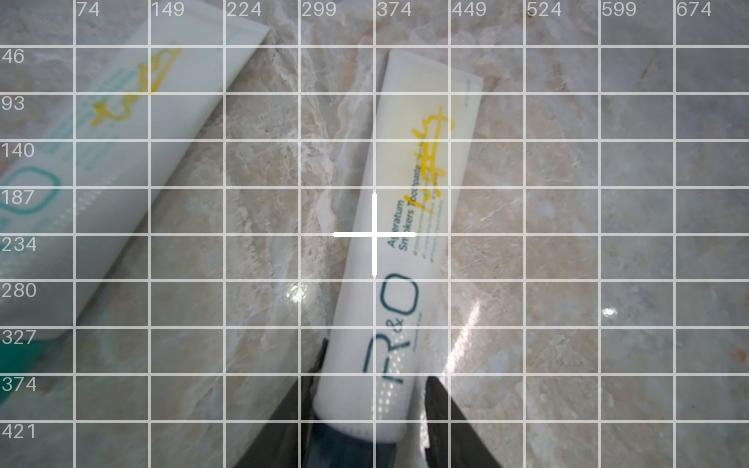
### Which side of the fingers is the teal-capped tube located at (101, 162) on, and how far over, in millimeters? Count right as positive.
-86

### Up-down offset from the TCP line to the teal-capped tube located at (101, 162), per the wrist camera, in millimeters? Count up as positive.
+70

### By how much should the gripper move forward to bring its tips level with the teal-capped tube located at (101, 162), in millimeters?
22

